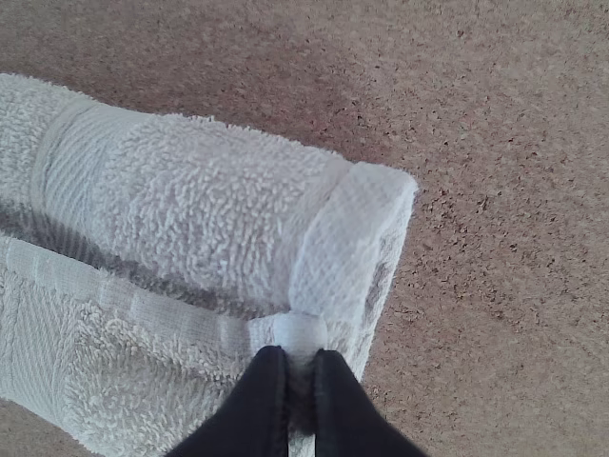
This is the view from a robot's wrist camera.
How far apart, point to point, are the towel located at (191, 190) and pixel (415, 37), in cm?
Around 7.3 centimeters, point to point.
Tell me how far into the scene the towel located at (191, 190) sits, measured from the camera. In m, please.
Estimated at 0.103 meters.
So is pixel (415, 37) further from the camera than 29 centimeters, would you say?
no
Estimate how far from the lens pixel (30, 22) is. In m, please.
Pixel (30, 22) sits about 0.145 meters away.
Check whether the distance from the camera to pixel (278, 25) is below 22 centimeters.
yes
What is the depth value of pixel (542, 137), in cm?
Roughly 12.6 centimeters from the viewpoint.
